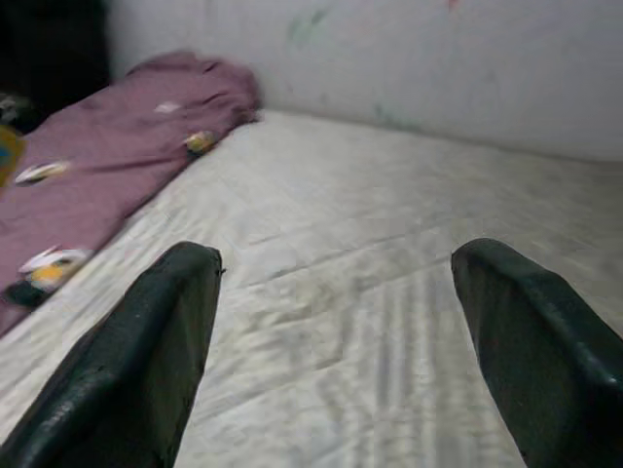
Work out how far the point at (335, 362) is from the camera's viewpoint. Measure in cm.
Approximately 50.8 centimeters
The point at (235, 428) is it farther from camera than the point at (2, 105)? Write 1 for yes and 0 for no.
0
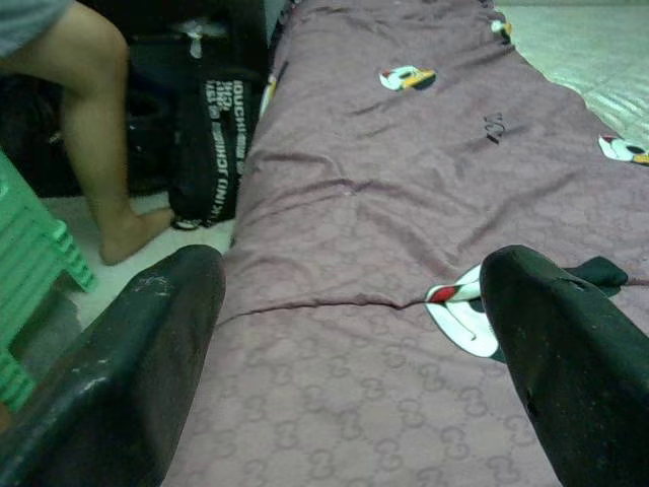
Work out how far the point at (267, 422) is from the camera's viewpoint. Measure in cm.
Approximately 21.5 centimeters
The point at (170, 240) is it farther from camera than the point at (299, 188)? Write 1 for yes and 0 for no.
1
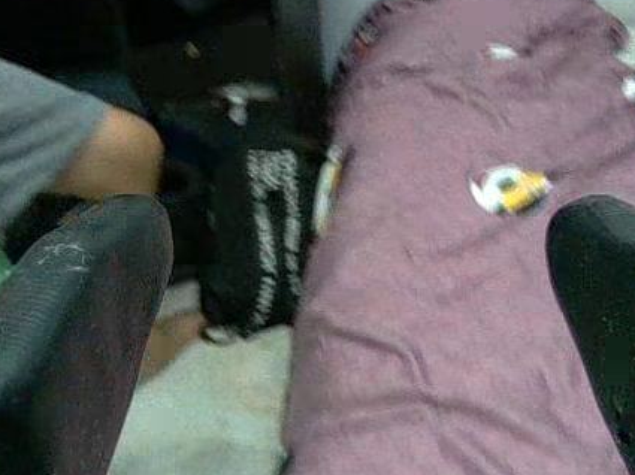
Work out how far the point at (197, 50) is from the camera's viewpoint. Measure in cm.
Approximately 102.9 centimeters
The point at (386, 174) is it farther from camera than the point at (611, 256)? Write 1 for yes and 0 for no.
1
